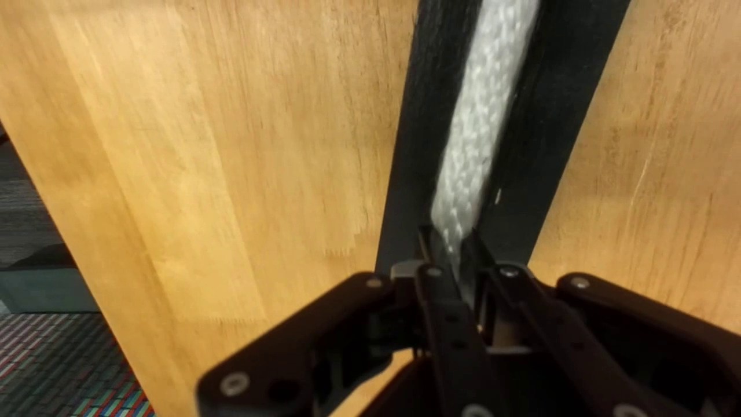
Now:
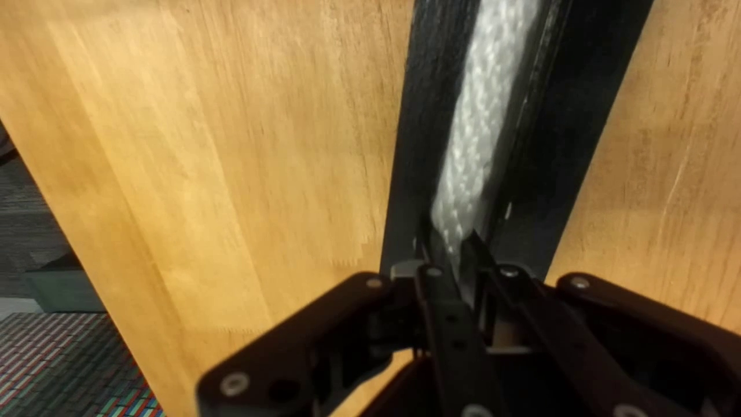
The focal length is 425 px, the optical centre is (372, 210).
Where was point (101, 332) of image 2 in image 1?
[73, 333]
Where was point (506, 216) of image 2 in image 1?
[494, 204]
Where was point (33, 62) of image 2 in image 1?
[32, 54]
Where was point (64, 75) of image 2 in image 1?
[64, 67]
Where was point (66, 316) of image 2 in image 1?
[35, 317]
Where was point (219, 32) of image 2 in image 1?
[223, 29]
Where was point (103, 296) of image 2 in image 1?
[92, 287]
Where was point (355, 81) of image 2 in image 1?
[352, 79]
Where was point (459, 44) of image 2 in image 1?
[458, 43]
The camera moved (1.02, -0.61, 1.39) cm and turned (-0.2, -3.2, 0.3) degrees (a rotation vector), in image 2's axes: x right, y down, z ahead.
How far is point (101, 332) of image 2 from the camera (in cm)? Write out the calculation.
In image 1: (73, 333)
Lens distortion: small
Corrected for the turn = (73, 333) rotated by (0.2, 3.2, -0.3) degrees = (108, 328)
Parallax in x = 108 - 101 = 7 px, too small to triangulate
Depth ~ 113.4 cm
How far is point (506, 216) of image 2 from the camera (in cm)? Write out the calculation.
In image 1: (494, 204)
Lens distortion: small
Corrected for the turn = (494, 204) rotated by (0.2, 3.2, -0.3) degrees = (520, 202)
Parallax in x = 520 - 506 = 14 px
Pixels from centre = 520 - 372 = 148 px
Depth = (focal length * move right - pixels from centre * move ahead) / parallax = (425 * 1.02 - 148 * 1.39) / 14 = (433.5 - 205.72) / 14 = 227.78 / 14 = 16.3 cm
